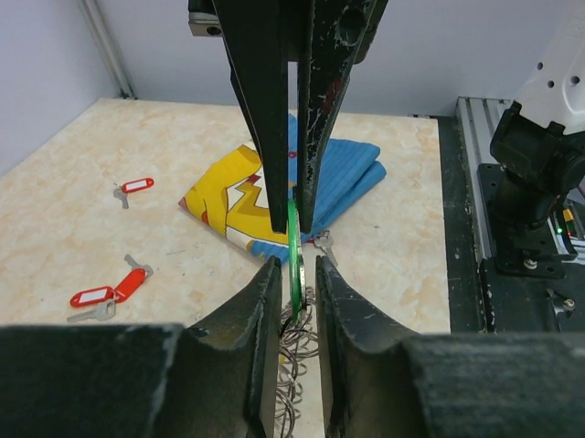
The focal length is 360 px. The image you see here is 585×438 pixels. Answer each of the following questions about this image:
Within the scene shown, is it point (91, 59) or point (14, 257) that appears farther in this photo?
point (91, 59)

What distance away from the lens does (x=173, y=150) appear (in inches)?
24.35

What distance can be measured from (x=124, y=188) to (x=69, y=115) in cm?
29.8

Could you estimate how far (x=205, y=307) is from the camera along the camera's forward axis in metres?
0.397

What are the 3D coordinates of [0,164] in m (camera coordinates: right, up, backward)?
(-0.495, 0.092, -0.589)

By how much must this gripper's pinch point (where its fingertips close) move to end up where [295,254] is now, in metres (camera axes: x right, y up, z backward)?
(-0.001, 0.006, 0.018)

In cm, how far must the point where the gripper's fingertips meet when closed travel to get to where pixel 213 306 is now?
27.7

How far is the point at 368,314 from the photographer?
0.292 ft

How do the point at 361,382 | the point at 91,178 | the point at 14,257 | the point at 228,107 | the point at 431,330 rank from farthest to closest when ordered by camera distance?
1. the point at 228,107
2. the point at 91,178
3. the point at 14,257
4. the point at 431,330
5. the point at 361,382

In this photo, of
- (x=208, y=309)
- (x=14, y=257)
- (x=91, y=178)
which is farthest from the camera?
(x=91, y=178)

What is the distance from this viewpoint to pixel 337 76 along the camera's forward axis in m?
0.106

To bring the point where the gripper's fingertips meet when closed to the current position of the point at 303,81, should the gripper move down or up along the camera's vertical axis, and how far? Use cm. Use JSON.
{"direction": "up", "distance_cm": 6.2}

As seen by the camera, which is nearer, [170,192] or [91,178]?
[170,192]

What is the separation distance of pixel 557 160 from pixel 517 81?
385mm

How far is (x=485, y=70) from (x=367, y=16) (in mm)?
659

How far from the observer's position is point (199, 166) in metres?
0.579

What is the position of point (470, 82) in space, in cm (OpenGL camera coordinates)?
(31.9, 25.3, -65.2)

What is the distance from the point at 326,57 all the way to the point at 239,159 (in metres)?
0.438

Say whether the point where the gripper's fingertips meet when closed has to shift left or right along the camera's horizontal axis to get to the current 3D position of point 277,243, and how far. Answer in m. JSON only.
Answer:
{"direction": "left", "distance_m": 0.024}

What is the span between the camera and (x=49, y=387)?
1.22 inches

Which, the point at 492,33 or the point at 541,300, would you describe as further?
the point at 492,33

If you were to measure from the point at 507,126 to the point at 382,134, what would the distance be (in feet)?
0.858

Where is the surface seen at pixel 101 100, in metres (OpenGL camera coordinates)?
(-0.422, 0.257, -0.765)

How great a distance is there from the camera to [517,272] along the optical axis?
39.1cm

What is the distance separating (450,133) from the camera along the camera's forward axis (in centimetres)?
62.5

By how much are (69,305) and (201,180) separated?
0.727 ft

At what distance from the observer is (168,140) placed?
0.641 meters
